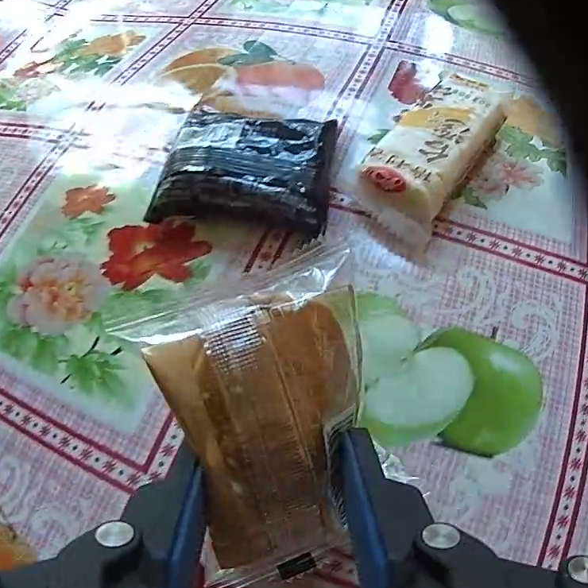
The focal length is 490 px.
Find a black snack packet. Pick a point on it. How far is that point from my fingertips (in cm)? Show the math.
Where the fingertips would meet: at (278, 456), depth ≈ 12.9 cm
Black snack packet: at (254, 169), depth ≈ 16.8 cm
Ahead = object depth − fingertip depth = 16.8 − 12.9 = 3.9 cm
Right of the fingertips ≈ -0.8 cm
Down from the fingertips ≈ -9.1 cm
Distance = √(ahead² + right² + down²) = √(3.9² + (-0.8)² + (-9.1)²) = 9.9 cm
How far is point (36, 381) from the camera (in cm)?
15.5
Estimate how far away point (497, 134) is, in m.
0.191
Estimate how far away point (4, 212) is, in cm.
19.4
